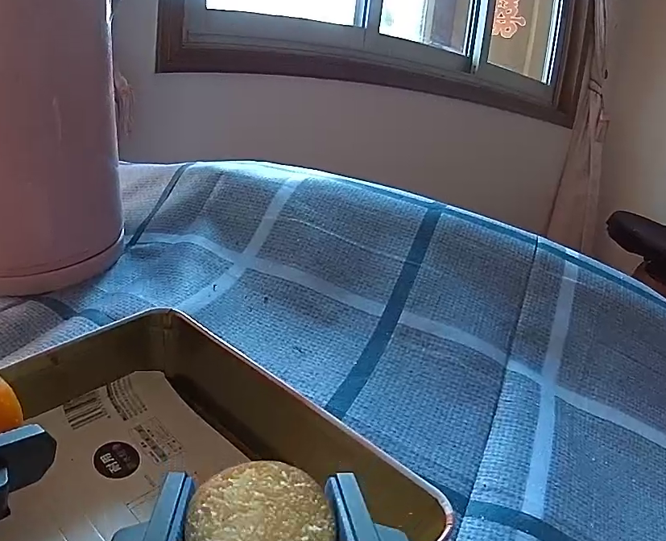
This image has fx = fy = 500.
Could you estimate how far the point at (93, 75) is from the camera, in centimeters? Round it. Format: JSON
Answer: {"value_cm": 27}
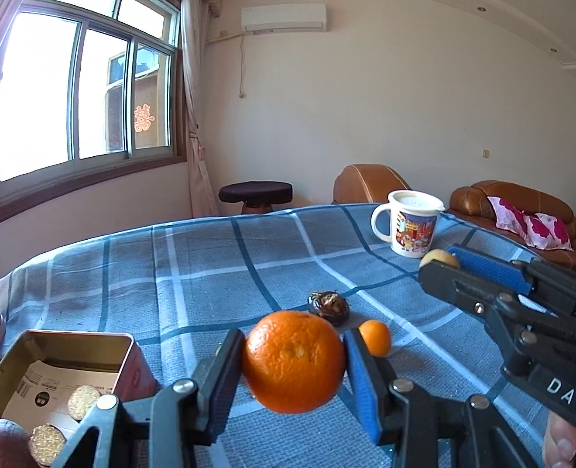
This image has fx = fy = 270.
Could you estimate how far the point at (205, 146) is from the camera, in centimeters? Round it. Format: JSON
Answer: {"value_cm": 247}
